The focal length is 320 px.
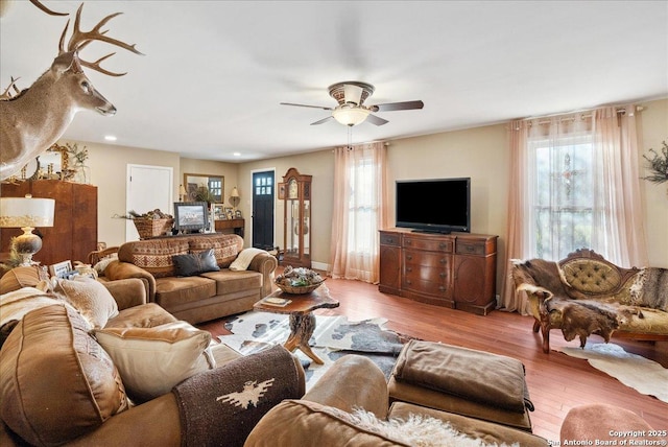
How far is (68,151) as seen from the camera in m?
5.25

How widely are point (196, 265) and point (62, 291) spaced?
5.55 ft

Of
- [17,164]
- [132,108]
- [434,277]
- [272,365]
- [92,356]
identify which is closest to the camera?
[92,356]

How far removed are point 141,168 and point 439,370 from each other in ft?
21.5

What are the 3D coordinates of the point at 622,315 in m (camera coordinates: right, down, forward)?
(2.45, 0.78, 2.75)

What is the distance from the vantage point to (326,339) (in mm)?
3162

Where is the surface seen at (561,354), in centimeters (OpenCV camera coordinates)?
(203, 117, 290)

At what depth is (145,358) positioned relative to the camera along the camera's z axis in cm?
108

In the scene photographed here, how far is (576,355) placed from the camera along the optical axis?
9.42 ft

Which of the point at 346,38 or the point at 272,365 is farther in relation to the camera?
the point at 346,38

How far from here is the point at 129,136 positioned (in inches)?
203

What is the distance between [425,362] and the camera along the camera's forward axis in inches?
63.7

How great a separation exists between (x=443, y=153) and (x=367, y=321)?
268 cm

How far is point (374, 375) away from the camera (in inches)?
52.3

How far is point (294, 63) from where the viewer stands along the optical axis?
97.8 inches

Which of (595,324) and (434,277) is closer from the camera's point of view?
(595,324)

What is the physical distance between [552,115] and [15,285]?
196 inches

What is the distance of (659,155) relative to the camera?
10.6 feet

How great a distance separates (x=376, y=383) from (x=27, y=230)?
3.20 m

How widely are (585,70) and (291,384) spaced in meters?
3.14

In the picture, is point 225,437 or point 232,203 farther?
point 232,203

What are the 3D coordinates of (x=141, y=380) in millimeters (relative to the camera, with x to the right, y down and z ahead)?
(-638, 520, 1075)

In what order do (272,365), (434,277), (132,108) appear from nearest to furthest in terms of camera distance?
(272,365) < (132,108) < (434,277)
